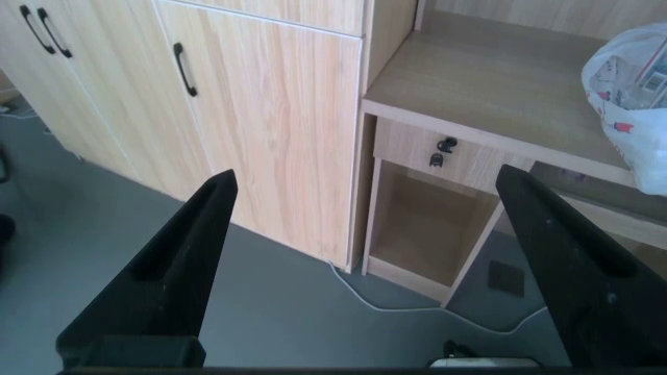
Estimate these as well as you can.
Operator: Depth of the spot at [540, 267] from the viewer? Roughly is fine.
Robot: 10 centimetres.
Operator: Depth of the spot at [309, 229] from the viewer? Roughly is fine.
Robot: 94 centimetres.
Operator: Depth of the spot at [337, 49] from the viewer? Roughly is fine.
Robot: 54 centimetres.
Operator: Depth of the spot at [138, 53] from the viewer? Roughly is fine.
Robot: 76 centimetres.
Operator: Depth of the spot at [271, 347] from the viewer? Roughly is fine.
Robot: 94 centimetres.
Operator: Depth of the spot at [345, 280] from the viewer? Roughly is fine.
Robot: 104 centimetres.
